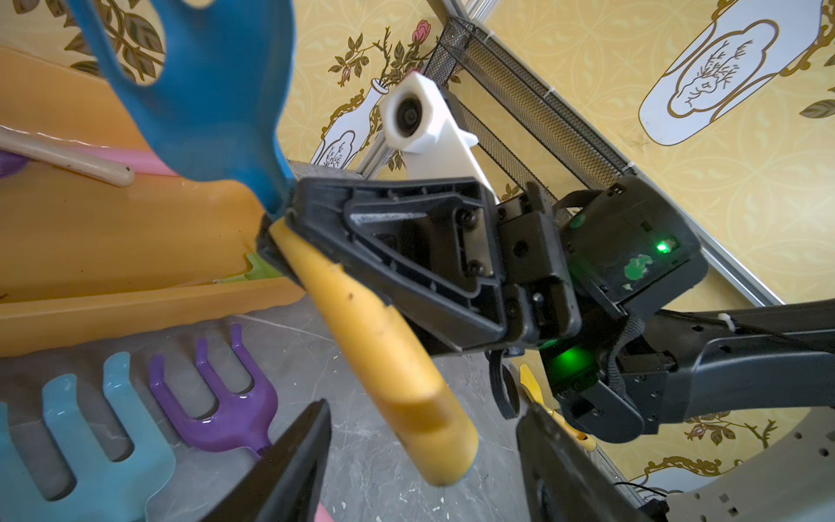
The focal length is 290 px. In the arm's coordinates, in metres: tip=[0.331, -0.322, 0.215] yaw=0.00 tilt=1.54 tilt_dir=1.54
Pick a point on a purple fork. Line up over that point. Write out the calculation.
Purple fork: at (236, 426)
Going straight down, the gripper lands at: (420, 417)
Gap right in the image ~ -0.028 m
Gap up in the image ~ 0.080 m (measured parallel to the ground, though from here the point appears below the landing spot)
Image right, in the arm's axes = (cos(yaw), sin(yaw)) = (cos(0.00), sin(0.00)) = (1.000, 0.000)
Image up, in the arm's axes = (-sin(yaw), cos(yaw)) = (0.000, 1.000)
Move = gap right * image right + gap up * image up = -0.028 * (1.000, 0.000) + 0.080 * (0.000, 1.000) = (-0.028, 0.080) m
New position = tip + move = (0.331, -0.322) + (-0.028, 0.080) = (0.303, -0.242) m
Distance to move = sqrt((-0.028)**2 + 0.080**2) = 0.085 m
Lined up already (within 0.02 m)? 0.085 >= 0.02, so no
